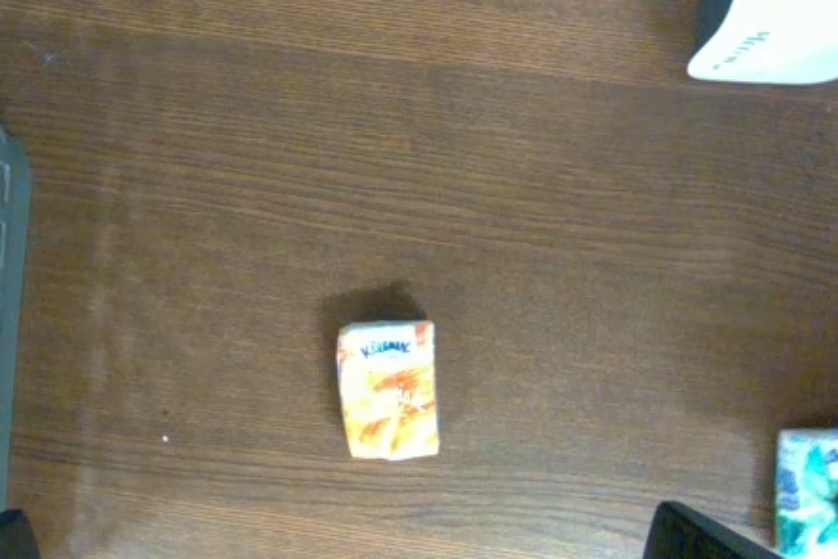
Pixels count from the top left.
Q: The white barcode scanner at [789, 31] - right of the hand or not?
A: yes
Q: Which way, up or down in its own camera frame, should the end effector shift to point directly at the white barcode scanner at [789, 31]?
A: up
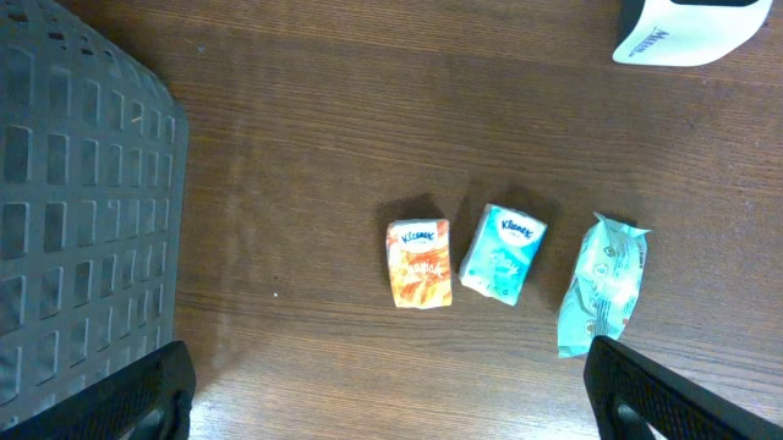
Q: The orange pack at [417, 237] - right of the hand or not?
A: yes
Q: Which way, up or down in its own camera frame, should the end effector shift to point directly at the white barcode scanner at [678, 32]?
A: up
